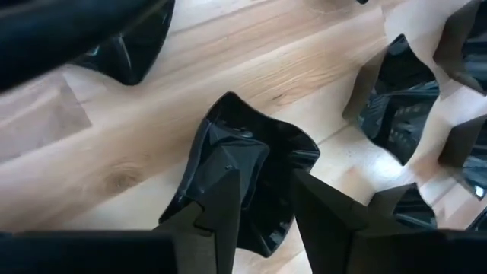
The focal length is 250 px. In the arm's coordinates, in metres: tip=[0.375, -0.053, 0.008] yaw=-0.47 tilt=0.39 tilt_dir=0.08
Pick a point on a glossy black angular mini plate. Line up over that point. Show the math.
Glossy black angular mini plate: pixel (396, 88)
Where the gripper would land: (238, 161)
Offset right in the picture ≈ 0.149 m
Offset up in the picture ≈ 0.047 m
Picture right, in the arm's axes = (cos(yaw), sin(yaw)) = (cos(-0.47), sin(-0.47)) = (0.892, -0.453)
Picture up, in the arm's axes = (-sin(yaw), cos(yaw)) = (0.453, 0.892)
Move = offset right · picture right + offset up · picture up = 0.149 · (0.892, -0.453) + 0.047 · (0.453, 0.892) = (0.154, -0.026) m
Goal = tip + move = (0.375, -0.053) + (0.154, -0.026) = (0.529, -0.079) m
Length of the move = √(0.154² + (-0.026)²) = 0.156 m
Lined up already (within 0.02 m)? 0.156 ≥ 0.02, so no
